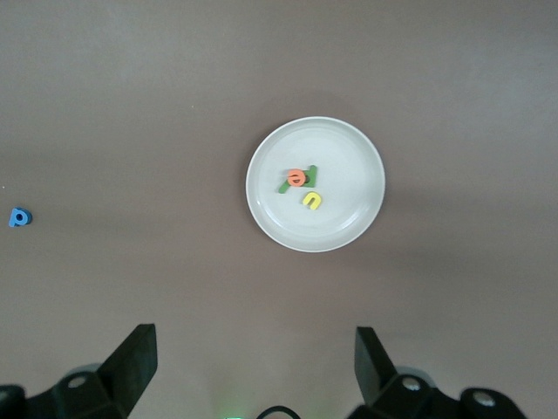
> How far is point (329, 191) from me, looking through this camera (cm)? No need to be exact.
Estimated at 51 cm.
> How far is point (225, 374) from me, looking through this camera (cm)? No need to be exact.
Estimated at 61 cm.
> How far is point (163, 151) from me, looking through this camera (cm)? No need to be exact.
Estimated at 50 cm.
